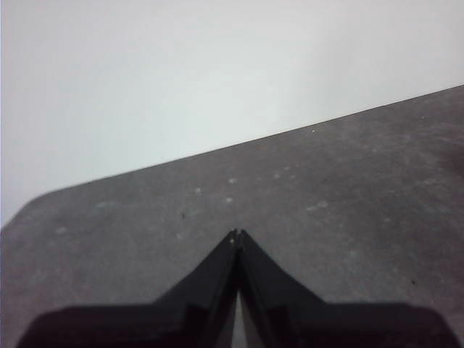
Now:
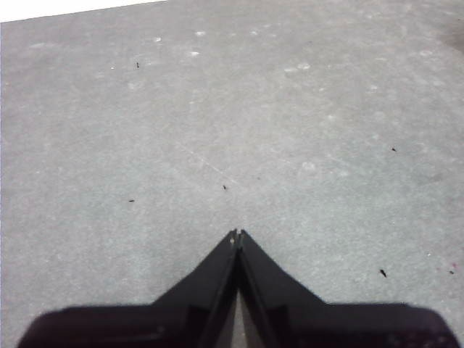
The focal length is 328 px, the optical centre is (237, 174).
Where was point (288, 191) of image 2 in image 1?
hidden
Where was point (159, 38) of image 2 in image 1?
[199, 189]
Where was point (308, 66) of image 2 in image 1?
[326, 203]
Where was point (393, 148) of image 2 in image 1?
[413, 282]
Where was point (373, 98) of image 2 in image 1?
[388, 231]
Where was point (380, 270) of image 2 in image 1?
out of view
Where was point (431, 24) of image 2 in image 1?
[430, 152]
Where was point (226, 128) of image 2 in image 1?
hidden
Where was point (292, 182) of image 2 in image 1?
hidden
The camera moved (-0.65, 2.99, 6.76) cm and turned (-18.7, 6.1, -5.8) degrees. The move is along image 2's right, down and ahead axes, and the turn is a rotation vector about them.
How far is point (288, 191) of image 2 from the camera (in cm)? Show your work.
Same point in image 1: hidden, so can't triangulate
Depth: about 25.3 cm
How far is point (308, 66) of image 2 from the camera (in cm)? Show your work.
Same point in image 1: (326, 203)
Lens distortion: small
Without the rotation = (326, 203) rotated by (18.7, -6.1, 5.8) degrees = (293, 102)
Shift in y = 102 - 66 = 36 px
Pixels from centre = 102 - 174 = -72 px
Depth = (focal length * move down - pixels from centre * move ahead) / shift = (328 * 2.99 - (-72) * 6.76) / 36 = (980.72 - (-486.72)) / 36 = 1467.44 / 36 = 40.8 cm
